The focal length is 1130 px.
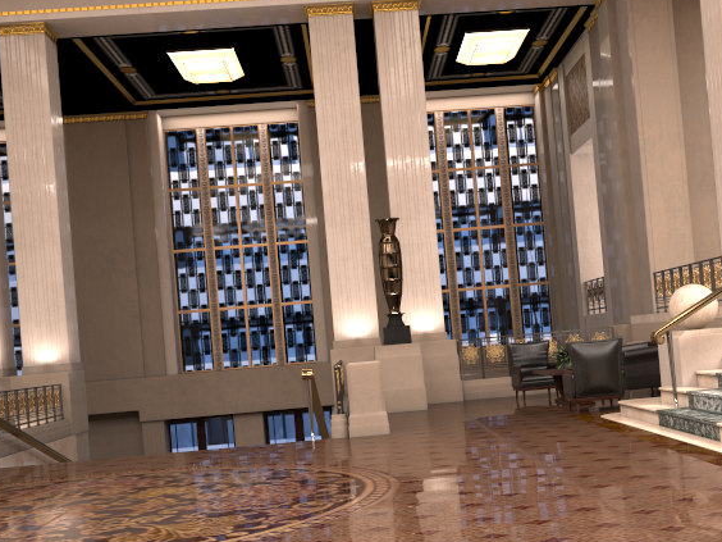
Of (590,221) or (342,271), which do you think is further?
(590,221)

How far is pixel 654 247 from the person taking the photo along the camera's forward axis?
17009 mm

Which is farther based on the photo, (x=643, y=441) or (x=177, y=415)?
(x=177, y=415)

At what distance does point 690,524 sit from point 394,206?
41.7ft

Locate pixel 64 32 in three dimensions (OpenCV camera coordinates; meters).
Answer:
(-4.71, -3.79, 18.51)

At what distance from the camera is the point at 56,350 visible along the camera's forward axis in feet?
57.7

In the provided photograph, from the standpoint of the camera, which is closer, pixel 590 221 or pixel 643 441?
pixel 643 441

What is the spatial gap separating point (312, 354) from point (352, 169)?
7982 mm

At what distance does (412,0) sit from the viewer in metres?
17.9

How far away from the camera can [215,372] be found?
23.9 meters

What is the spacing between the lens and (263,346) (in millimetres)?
24947

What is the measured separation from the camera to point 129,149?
24.6 metres

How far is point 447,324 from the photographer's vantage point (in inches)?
984

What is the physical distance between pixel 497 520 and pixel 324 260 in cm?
1866

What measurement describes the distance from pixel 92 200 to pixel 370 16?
28.6 feet

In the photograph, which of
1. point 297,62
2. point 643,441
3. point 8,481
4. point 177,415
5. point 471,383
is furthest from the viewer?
point 177,415

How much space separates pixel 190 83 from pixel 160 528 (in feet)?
56.8

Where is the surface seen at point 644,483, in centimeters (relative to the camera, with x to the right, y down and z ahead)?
(174, 130, 678)

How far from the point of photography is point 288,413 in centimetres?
2435

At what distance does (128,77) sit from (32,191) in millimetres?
5176

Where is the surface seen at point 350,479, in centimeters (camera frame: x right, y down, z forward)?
(-8, 157, 843)

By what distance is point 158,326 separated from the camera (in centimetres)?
2436

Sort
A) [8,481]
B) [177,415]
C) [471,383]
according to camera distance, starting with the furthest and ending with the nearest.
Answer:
[177,415] → [471,383] → [8,481]
